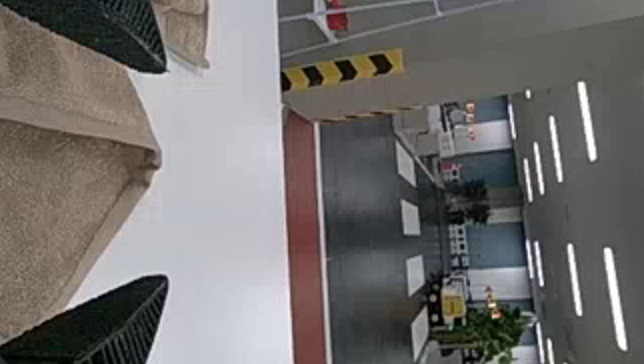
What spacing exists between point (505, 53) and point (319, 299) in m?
1.965

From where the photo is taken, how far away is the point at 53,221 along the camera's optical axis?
0.966 feet

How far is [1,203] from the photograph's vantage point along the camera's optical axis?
26.5cm

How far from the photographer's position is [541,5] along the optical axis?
2010 mm

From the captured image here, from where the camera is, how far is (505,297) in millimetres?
12320

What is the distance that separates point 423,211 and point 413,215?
1.380 meters

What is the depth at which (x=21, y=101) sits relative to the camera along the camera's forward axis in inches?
10.49

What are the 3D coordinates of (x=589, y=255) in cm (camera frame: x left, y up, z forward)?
(-423.8, -115.9, 674.1)

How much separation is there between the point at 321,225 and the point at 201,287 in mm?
2804

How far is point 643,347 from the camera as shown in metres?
4.761

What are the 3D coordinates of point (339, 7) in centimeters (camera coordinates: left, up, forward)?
(-8.8, 91.0, 222.9)

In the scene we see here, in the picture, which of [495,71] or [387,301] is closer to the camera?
[495,71]

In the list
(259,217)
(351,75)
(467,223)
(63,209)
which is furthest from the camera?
(467,223)

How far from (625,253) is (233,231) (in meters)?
5.918

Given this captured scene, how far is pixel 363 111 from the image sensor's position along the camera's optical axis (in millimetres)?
2967

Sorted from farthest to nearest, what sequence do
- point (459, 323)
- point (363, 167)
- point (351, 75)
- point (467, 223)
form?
point (467, 223) > point (459, 323) > point (363, 167) > point (351, 75)

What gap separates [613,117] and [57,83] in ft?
19.639

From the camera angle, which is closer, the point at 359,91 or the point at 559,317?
the point at 359,91

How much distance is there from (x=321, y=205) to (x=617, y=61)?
208.0 centimetres

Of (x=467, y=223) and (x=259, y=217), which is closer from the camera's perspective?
(x=259, y=217)

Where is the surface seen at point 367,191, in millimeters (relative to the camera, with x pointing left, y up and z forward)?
(-499, -97, 4812)

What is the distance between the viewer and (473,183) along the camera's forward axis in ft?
42.770

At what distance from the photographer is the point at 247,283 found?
522 mm
